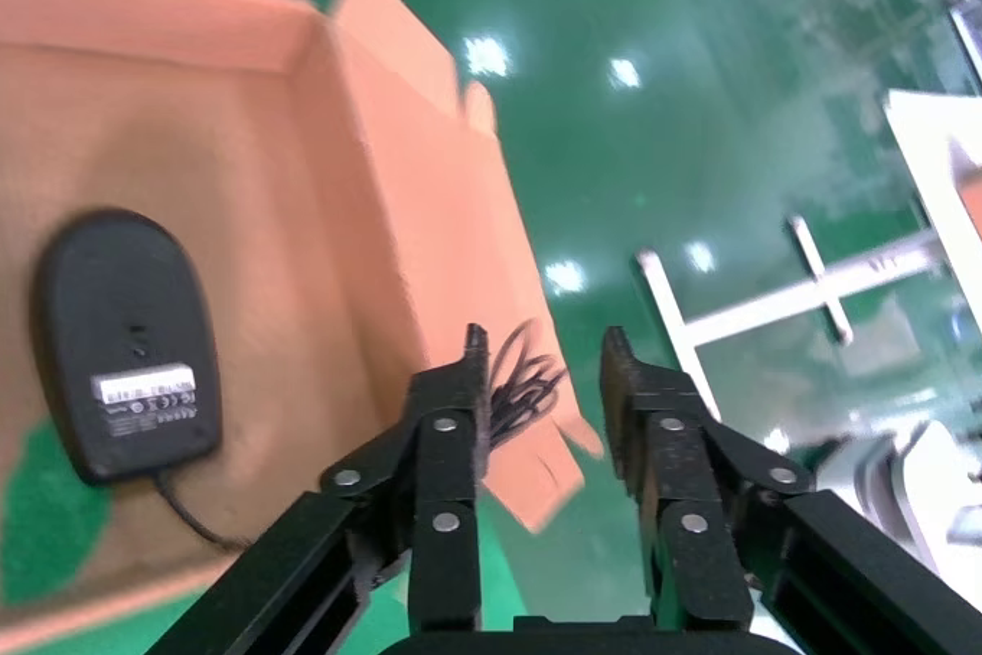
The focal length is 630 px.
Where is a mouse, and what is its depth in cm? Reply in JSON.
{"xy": [127, 348], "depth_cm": 26.1}
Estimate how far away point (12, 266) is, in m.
0.261
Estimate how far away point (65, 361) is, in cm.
24.6
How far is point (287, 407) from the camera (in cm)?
31.5
